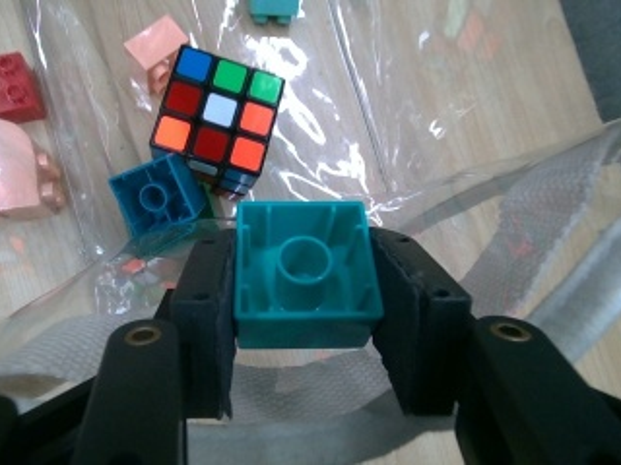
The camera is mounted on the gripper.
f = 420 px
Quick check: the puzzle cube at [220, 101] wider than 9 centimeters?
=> no
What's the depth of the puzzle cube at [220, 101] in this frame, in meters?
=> 0.208 meters
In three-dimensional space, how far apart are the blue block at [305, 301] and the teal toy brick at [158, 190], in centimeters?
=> 13.0 centimeters
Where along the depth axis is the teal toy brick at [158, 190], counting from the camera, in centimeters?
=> 20.0 centimeters
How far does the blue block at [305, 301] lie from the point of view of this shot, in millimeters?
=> 90 millimeters
